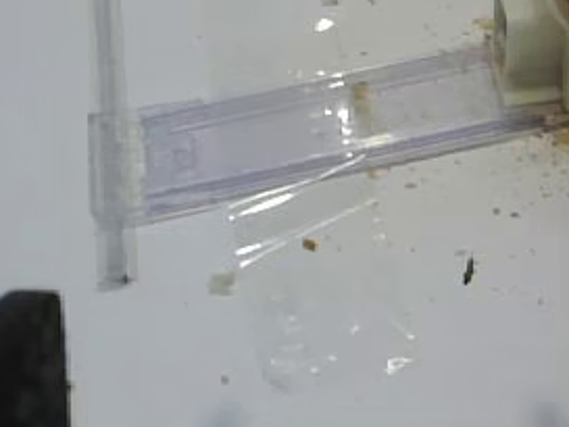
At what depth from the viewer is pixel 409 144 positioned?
0.329 meters

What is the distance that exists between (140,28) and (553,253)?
0.543 feet

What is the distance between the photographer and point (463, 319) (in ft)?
0.990

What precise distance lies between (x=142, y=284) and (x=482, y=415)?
0.361 feet

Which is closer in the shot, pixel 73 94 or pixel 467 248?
pixel 467 248

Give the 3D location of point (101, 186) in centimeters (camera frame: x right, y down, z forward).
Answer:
(-6.0, -0.9, 33.9)

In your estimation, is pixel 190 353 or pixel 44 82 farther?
pixel 44 82

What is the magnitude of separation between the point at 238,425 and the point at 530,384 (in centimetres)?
8.3

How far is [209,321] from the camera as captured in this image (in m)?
0.313

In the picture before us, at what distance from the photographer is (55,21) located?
374mm

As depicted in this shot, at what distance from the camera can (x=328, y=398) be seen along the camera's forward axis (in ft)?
0.974

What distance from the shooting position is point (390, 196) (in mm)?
323

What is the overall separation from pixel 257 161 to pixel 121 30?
0.076 metres

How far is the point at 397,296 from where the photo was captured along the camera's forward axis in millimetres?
307

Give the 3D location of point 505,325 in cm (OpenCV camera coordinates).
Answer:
(6.4, 3.3, 29.8)

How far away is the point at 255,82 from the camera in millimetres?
349

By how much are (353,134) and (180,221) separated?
0.063 m

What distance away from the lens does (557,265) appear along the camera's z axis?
0.997 feet

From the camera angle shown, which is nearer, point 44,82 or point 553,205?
point 553,205

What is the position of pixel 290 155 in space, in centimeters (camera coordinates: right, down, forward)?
(0.2, -1.9, 33.5)
